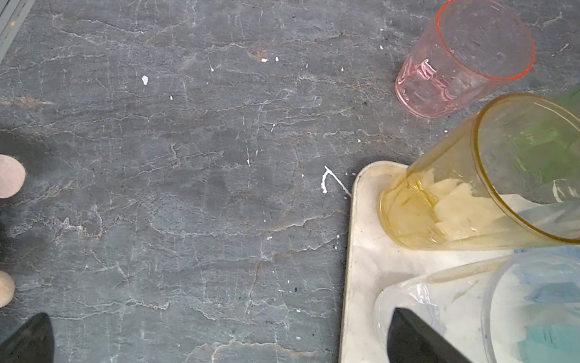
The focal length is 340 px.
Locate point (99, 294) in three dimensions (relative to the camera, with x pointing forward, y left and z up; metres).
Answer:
(0.266, 0.156, -0.086)

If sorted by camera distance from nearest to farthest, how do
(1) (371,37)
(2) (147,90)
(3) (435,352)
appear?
(3) (435,352)
(2) (147,90)
(1) (371,37)

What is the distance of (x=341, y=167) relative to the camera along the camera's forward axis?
0.35 m

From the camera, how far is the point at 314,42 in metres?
0.39

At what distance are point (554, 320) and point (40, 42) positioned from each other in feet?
1.47

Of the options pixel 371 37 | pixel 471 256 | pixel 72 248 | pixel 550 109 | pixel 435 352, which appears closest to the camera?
pixel 435 352

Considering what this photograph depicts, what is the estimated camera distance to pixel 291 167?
338 millimetres

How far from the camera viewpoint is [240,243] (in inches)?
12.08

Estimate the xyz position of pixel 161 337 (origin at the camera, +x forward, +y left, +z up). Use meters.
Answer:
(0.272, 0.103, -0.115)

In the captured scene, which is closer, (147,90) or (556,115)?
(556,115)

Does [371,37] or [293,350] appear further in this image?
[371,37]

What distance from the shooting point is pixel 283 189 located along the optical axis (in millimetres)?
330

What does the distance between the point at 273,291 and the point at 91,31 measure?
1.006ft

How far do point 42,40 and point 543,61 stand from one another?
564mm

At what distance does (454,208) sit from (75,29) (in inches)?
14.78

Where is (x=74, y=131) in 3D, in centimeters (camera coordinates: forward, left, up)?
(29.3, 20.5, 4.3)

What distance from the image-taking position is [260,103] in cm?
34.9

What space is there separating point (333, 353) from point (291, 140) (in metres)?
0.17

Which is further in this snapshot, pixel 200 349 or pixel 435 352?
pixel 200 349

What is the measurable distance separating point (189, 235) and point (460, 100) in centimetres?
26.8

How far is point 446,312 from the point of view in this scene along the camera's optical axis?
227 mm

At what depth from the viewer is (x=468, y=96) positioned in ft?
1.10

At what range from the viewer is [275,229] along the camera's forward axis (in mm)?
319
